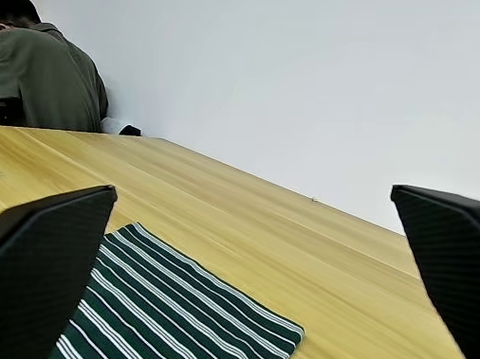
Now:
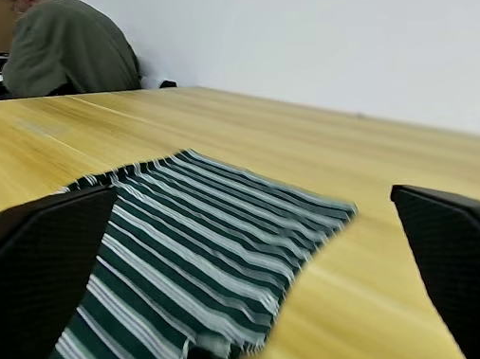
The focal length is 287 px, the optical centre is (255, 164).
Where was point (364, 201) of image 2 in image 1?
[311, 322]
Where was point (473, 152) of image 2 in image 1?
[415, 265]
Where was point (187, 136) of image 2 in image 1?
[138, 202]
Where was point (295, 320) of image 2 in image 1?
out of view
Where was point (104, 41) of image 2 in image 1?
[74, 76]
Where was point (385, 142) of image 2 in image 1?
[337, 241]
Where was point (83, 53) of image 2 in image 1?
[46, 84]
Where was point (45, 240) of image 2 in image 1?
on the gripper
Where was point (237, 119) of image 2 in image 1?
[196, 189]
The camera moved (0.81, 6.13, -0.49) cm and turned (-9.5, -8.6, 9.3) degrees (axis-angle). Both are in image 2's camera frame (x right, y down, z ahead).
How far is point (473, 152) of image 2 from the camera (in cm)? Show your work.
In image 1: (415, 265)
Lens distortion: small
With the camera's turn undone = (415, 265) rotated by (9.5, 8.6, -9.3) degrees = (481, 190)
Disparity in y = 190 − 152 = 38 px
Pixels from centre = 190 − 164 = 26 px
Depth = (focal length × move down − pixels from centre × move ahead) ÷ disparity = (287 × 6.13 − 26 × (-0.49)) ÷ 38 = (1759.31 − (-12.74)) ÷ 38 = 1772.05 ÷ 38 = 46.6 cm
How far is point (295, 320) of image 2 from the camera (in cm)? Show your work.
In image 1: out of view, so can't triangulate
Estimated depth ≈ 19.3 cm
